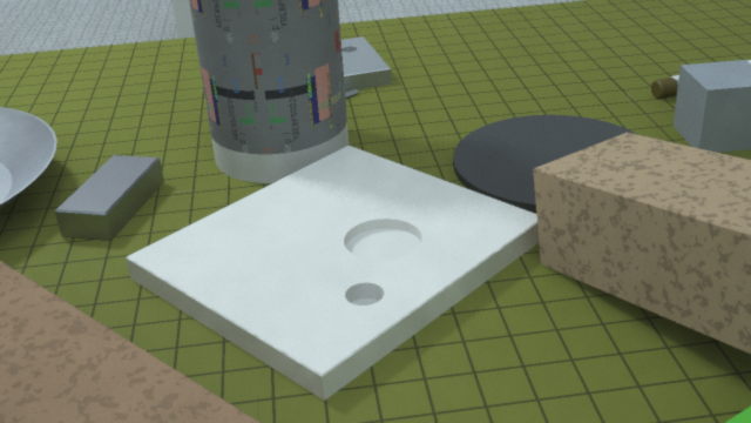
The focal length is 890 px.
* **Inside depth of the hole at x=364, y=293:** 0.7 cm
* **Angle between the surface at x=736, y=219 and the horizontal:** 9 degrees
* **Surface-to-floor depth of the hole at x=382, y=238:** 0.5 cm
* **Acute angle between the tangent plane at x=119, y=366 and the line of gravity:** 90 degrees
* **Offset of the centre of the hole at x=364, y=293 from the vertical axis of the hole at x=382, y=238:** 3.7 cm
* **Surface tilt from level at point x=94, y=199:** 0 degrees
